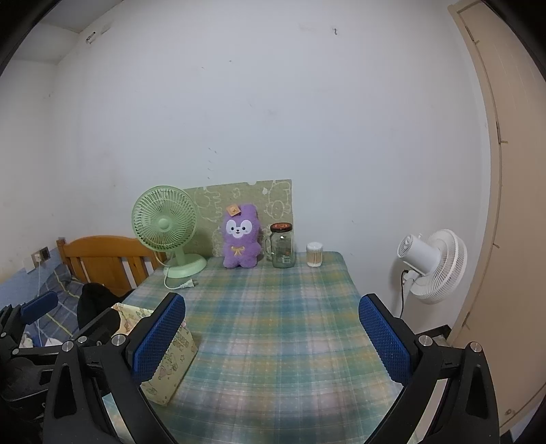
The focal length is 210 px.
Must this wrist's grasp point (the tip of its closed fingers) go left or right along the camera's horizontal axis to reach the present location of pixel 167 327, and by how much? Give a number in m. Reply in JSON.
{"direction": "left", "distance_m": 0.050}

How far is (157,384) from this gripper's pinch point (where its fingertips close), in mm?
281

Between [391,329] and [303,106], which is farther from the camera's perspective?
[303,106]

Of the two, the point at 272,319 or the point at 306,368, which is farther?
the point at 272,319

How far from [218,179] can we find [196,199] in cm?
11.9

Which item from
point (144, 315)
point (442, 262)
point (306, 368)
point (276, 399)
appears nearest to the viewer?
point (276, 399)

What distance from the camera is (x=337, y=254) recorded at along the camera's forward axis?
2.483 ft

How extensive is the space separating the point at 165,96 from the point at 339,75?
674mm

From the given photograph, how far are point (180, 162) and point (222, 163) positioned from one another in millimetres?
174

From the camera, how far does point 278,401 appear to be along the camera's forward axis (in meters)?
0.26

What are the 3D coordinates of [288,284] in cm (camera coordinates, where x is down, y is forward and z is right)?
(14.5, 60.3, 4.9)

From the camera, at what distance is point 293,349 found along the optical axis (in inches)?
14.57

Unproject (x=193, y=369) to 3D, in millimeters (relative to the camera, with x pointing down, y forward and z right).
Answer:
(259, 325, -151)

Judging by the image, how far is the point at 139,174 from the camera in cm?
73.2

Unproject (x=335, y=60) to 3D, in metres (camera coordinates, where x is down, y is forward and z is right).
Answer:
(-0.651, 0.553, 0.241)

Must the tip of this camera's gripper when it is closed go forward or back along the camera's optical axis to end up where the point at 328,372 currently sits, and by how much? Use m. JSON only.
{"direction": "forward", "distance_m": 0.176}

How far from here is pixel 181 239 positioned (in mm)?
627

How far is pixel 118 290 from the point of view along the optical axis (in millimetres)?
918

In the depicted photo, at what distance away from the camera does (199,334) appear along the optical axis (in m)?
0.42

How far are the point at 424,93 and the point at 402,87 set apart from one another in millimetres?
121

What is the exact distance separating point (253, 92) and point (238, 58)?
0.17 meters

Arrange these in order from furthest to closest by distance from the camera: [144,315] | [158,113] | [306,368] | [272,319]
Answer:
[158,113] → [272,319] → [144,315] → [306,368]

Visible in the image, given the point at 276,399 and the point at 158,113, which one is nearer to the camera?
the point at 276,399

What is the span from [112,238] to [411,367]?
1.12 metres

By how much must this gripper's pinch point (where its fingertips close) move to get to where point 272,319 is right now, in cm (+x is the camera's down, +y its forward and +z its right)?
(16.0, 33.6, 0.1)

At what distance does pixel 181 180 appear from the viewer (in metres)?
0.74

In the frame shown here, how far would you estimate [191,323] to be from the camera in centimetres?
45.6
